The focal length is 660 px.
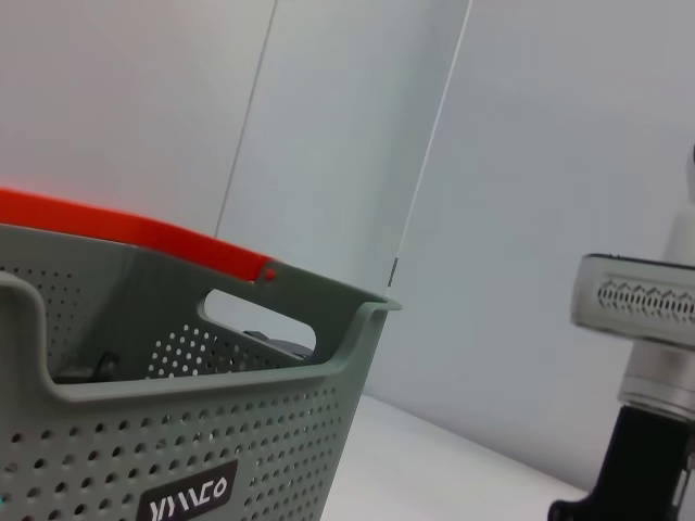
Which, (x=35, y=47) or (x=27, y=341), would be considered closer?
(x=27, y=341)

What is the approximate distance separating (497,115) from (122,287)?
0.586 meters

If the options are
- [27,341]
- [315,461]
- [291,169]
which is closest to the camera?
[27,341]

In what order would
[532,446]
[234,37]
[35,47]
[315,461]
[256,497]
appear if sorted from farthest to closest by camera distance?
1. [532,446]
2. [234,37]
3. [35,47]
4. [315,461]
5. [256,497]

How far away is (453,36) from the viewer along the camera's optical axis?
931 millimetres

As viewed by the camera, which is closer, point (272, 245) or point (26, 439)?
point (26, 439)

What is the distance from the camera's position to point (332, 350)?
45.4cm

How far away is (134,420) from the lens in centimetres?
24.6

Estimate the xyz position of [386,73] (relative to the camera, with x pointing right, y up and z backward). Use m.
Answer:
(0.056, 0.235, -0.812)

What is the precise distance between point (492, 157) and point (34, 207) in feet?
2.040

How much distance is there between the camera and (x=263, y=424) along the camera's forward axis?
31.9 cm

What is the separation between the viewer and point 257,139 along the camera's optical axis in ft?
2.124

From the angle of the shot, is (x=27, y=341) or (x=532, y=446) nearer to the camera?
(x=27, y=341)

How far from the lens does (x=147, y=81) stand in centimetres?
52.4

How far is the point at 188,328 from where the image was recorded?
52.2 centimetres

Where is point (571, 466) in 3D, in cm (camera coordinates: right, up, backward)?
(29.3, -25.6, -84.8)

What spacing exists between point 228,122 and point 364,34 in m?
0.231

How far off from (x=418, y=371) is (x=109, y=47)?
24.18 inches

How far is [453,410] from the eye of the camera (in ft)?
3.001

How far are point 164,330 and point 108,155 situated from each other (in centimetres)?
14.3

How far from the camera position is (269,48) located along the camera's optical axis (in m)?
0.628

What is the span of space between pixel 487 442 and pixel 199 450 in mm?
682

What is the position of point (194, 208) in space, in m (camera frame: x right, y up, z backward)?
(-0.132, 0.051, -0.602)
